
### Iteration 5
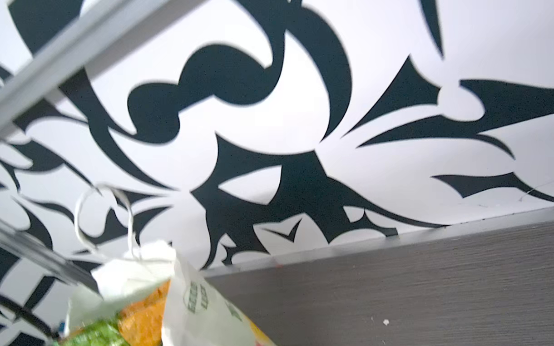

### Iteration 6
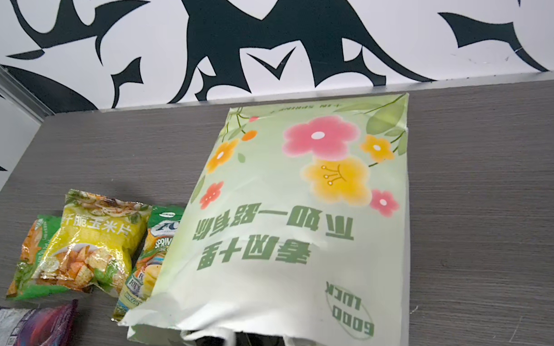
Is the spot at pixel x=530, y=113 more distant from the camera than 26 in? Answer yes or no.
No.
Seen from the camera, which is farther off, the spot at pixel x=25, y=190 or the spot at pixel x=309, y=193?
The spot at pixel x=25, y=190.
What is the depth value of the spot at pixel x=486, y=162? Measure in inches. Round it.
Roughly 15 in.
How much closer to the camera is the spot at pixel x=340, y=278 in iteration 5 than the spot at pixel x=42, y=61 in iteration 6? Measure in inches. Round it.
8 in.
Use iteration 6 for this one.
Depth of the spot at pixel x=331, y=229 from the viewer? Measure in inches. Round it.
Roughly 7 in.
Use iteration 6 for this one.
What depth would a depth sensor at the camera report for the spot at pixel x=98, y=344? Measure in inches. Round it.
Roughly 15 in.
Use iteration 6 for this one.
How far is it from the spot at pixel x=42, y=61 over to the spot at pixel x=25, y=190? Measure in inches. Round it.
Roughly 10 in.
